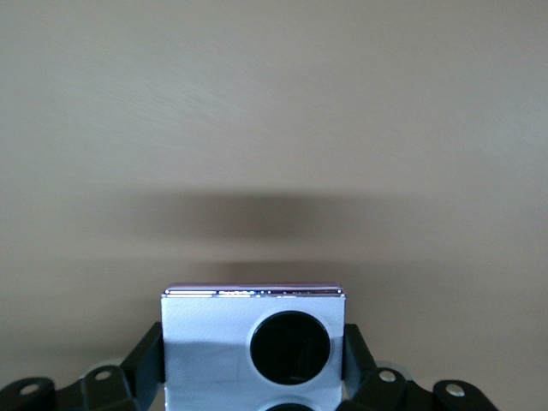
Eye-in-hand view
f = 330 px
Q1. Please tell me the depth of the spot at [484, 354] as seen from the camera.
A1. 24.9 cm.

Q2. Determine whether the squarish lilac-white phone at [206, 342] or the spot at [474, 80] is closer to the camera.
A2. The squarish lilac-white phone at [206, 342].

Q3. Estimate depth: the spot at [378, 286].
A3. 22.9 cm.

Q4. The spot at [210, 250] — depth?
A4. 20.9 cm.

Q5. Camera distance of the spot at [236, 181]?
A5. 20.5 cm.

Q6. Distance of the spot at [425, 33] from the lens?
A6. 20.5 cm.

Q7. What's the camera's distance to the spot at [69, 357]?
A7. 20.9 cm.

